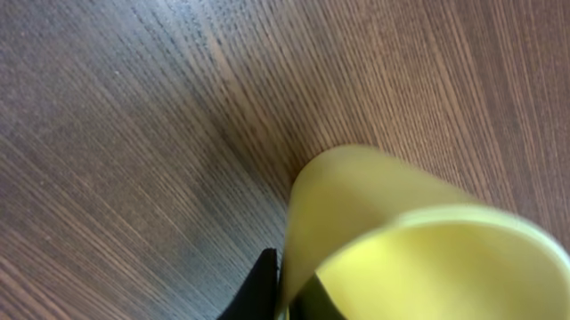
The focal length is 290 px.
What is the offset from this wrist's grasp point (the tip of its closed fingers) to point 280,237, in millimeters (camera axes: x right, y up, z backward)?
(-2, -8, -62)

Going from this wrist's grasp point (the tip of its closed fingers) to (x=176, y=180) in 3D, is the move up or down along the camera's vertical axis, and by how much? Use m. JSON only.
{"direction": "up", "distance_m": 0.024}

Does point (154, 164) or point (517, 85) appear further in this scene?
point (517, 85)

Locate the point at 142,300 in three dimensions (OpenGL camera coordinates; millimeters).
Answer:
(-76, -74, -152)

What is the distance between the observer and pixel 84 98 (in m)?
0.116

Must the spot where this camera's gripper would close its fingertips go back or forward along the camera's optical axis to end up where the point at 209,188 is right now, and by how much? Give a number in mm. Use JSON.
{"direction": "forward", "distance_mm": 44}

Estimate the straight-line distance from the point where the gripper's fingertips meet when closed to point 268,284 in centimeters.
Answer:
2.6

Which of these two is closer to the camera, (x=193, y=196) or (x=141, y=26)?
(x=141, y=26)

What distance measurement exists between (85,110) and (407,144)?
0.503ft

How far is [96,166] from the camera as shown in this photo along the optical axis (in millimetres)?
126

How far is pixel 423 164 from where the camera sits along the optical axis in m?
0.162

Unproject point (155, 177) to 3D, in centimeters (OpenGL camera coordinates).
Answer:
(-6.0, -0.8, -13.3)

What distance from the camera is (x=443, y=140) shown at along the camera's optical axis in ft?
0.525

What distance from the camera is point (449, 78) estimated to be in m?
0.148

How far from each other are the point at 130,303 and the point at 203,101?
11.4cm

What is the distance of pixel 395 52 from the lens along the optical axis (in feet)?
0.451

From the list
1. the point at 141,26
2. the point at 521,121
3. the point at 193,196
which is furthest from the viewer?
the point at 521,121

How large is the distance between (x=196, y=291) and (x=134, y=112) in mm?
100

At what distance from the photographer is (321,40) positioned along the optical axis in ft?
0.422

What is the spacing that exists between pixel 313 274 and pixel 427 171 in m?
0.119

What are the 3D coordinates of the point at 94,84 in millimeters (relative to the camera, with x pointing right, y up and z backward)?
(-77, 31, -115)

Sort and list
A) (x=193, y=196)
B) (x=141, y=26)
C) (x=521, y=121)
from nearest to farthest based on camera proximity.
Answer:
(x=141, y=26)
(x=193, y=196)
(x=521, y=121)

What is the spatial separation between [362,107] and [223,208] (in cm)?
8.6

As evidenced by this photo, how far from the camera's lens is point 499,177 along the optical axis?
0.583 feet

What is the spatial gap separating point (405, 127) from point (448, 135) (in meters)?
0.028

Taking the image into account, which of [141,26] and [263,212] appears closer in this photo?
[141,26]

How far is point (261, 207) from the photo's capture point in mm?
149
